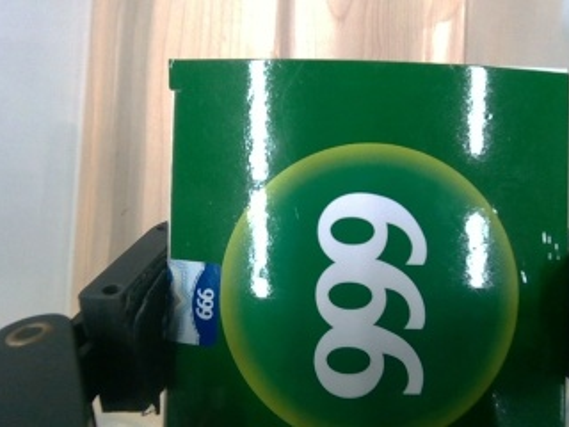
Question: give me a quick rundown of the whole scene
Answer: A shiny green box with a yellow-edged circle and white digits fills most of the view, over a light wooden surface. A black gripper finger is up against its left side, next to a small blue and white label. Bright light reflections show on the box face.

Question: So how far is the green box at [367, 241] from the point at [415, 20]?
Answer: 167 mm

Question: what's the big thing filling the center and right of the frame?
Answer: a glossy green box

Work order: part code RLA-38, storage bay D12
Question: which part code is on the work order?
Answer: RLA-38

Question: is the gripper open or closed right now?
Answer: open, around the box

